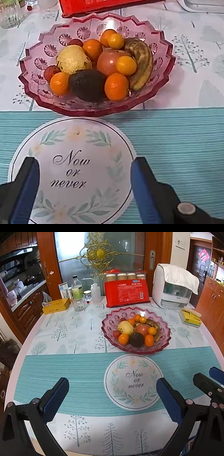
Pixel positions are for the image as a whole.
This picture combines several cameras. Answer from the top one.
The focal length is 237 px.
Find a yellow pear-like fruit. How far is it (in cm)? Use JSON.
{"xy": [73, 59], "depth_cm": 41.1}
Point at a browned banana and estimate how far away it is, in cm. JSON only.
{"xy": [144, 63], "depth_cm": 38.5}
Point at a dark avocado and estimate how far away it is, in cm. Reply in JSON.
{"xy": [86, 85], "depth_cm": 37.1}
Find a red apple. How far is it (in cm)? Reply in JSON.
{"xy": [109, 61], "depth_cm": 40.8}
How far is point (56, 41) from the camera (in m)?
0.484
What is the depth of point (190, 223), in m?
0.068
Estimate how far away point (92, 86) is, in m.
0.375
